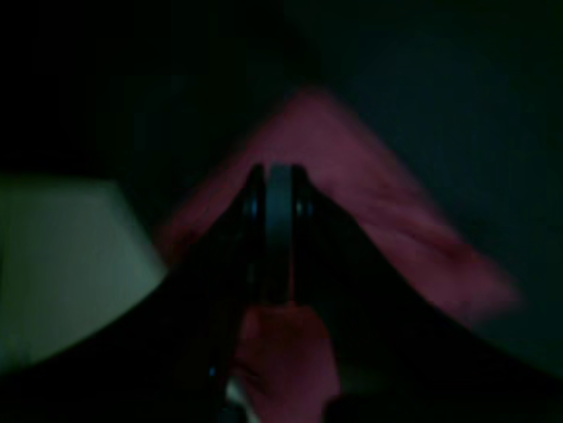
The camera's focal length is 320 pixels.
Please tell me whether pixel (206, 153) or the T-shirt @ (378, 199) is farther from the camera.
pixel (206, 153)
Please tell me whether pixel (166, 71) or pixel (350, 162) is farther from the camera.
pixel (166, 71)
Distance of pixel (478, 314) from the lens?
21.0cm
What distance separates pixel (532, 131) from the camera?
19.2cm
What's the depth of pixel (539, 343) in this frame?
20.0cm
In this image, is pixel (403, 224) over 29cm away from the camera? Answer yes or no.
no
